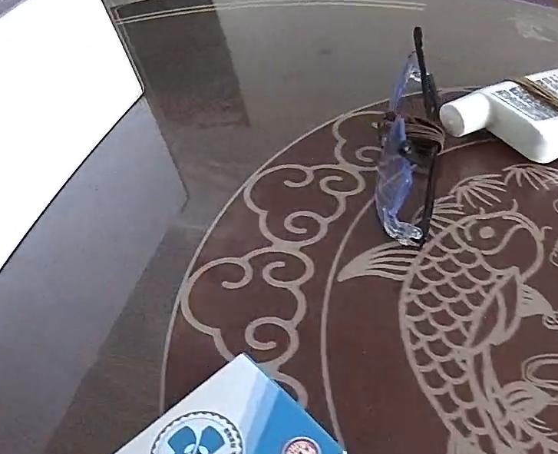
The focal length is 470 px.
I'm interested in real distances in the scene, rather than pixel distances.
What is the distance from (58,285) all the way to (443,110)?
192 millimetres

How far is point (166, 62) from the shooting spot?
13.60 inches

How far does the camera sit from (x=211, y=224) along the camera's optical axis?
0.20 m

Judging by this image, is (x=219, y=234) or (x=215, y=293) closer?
(x=215, y=293)

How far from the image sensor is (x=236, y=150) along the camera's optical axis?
238mm

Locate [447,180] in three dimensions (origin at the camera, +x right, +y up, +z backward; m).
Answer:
(0.074, 0.024, -0.201)

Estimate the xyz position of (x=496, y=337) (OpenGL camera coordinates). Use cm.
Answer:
(7.4, -3.2, -14.3)

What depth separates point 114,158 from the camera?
0.842 ft

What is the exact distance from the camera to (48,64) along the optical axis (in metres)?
0.23

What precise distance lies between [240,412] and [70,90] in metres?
0.21

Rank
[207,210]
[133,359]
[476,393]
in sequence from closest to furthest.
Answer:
[476,393]
[133,359]
[207,210]

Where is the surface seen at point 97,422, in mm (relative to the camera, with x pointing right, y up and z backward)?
(-61, -65, -141)

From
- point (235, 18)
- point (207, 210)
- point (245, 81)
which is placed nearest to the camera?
point (207, 210)

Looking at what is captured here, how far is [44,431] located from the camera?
0.14m

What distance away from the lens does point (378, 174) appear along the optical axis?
0.656 feet

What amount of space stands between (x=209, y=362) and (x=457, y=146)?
0.15 metres

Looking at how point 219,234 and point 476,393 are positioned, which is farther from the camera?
point 219,234

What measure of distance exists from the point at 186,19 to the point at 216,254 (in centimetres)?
31.9

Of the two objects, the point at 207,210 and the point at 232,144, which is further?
the point at 232,144

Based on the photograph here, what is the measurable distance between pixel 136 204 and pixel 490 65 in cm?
23.5

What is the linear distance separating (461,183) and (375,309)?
0.258ft

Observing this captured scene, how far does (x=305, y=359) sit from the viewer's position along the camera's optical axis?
14.8 centimetres

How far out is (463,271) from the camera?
16.5 cm
